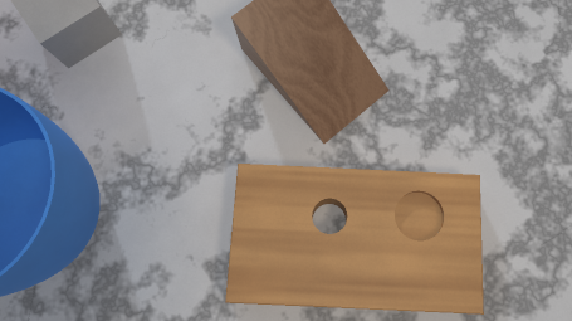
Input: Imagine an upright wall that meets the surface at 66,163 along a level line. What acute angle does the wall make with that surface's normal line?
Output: 89°
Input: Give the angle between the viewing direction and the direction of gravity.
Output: 12°
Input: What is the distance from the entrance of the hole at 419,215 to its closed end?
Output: 0.004 metres
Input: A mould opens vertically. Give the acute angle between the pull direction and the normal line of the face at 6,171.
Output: 0°
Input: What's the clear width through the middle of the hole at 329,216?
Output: 0.015 metres
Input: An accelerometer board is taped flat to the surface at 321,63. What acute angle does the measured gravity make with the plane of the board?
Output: 60°
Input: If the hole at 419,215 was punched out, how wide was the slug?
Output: 0.022 metres
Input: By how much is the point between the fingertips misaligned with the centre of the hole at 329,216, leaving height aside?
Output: 0.040 metres
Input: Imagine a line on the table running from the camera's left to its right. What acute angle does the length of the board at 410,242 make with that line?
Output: 4°
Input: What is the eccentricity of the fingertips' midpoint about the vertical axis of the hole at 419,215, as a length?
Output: 0.056 metres
